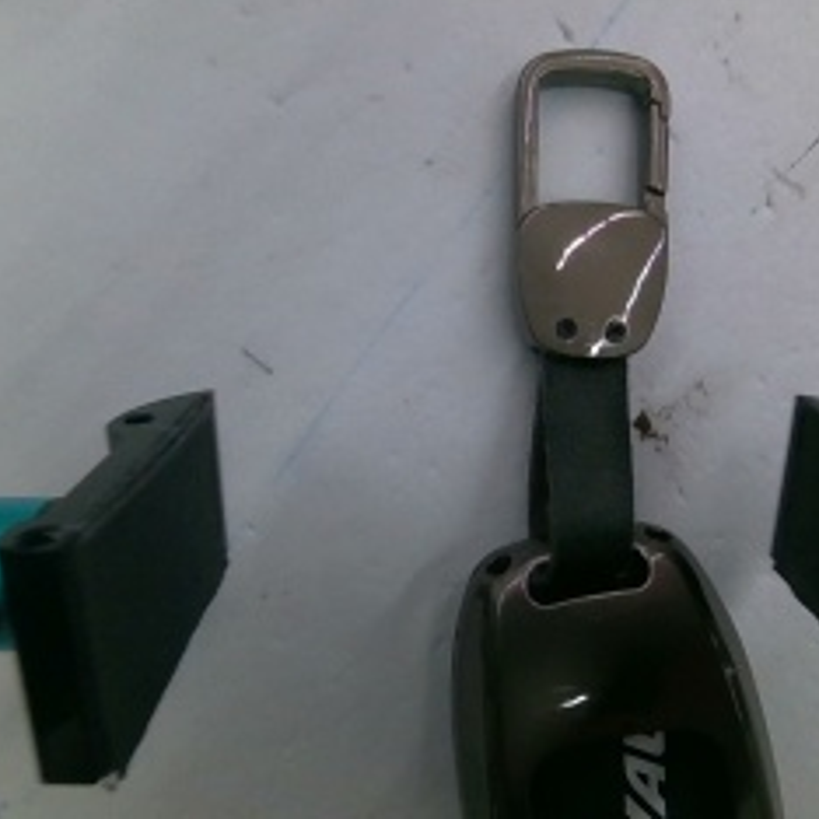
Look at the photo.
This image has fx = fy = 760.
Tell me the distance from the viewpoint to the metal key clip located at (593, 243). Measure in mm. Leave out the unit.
101
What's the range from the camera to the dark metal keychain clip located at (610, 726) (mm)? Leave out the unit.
93
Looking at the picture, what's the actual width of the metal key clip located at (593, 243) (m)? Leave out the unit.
0.021
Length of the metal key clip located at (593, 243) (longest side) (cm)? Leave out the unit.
4.2
